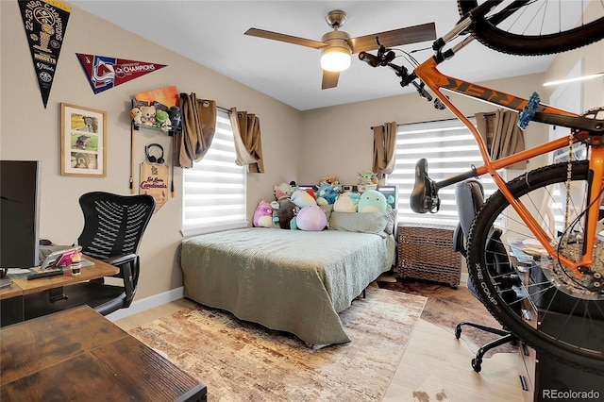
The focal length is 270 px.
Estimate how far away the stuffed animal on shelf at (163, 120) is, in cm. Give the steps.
Edges: (159, 109), (167, 132)
True size: about 23.2 cm
Size in pixels = sqrt((167 - 159)^2 + (132 - 109)^2) = 24 px
Distance = focal length * true size / size in pixels = 270 * 23.2 / 24 = 261.0 cm
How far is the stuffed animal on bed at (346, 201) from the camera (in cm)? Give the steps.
Edges: (334, 202), (358, 202)
True size: about 33.0 cm
Size in pixels = 358 - 334 = 24 px
Distance = focal length * true size / size in pixels = 270 * 33.0 / 24 = 371.2 cm
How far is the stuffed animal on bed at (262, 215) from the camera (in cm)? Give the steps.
Edges: (262, 200), (262, 227)
True size: about 38.3 cm
Size in pixels = 227 - 200 = 27 px
Distance = focal length * true size / size in pixels = 270 * 38.3 / 27 = 383.0 cm
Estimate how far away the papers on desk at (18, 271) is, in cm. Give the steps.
Edges: (7, 271), (30, 270)
True size: about 10.8 cm
Size in pixels = sqrt((30 - 7)^2 + (271 - 270)^2) = 23 px
Distance = focal length * true size / size in pixels = 270 * 10.8 / 23 = 126.8 cm
